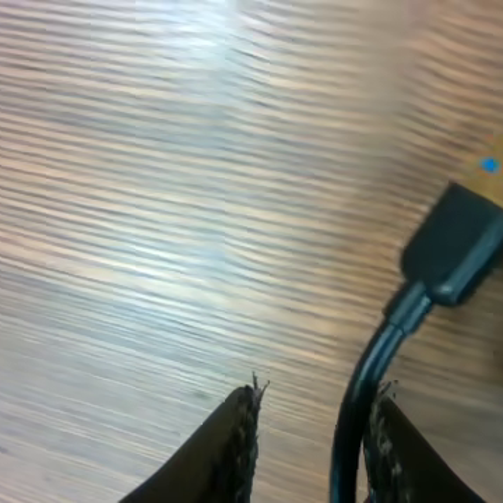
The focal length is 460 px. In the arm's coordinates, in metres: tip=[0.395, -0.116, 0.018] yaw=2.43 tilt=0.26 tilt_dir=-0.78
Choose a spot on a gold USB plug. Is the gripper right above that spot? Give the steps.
Gold USB plug: pixel (486, 210)
Spot straight below the gripper: (338, 337)
Offset right in the image ≈ 0.029 m
Offset up in the image ≈ 0.042 m
Image right, in the arm's axes = (cos(yaw), sin(yaw)) = (cos(2.43), sin(2.43)) = (-0.757, 0.653)
Image up, in the arm's axes = (-sin(yaw), cos(yaw)) = (-0.653, -0.757)
Move = offset right × image right + offset up × image up = 0.029 × (-0.757, 0.653) + 0.042 × (-0.653, -0.757) = (-0.049, -0.013) m
New position = tip + move = (0.395, -0.116) + (-0.049, -0.013) = (0.346, -0.129) m
Distance to move = √((-0.049)² + (-0.013)²) = 0.051 m
Lined up (within 0.02 m)? 0.051 ≥ 0.02, so no
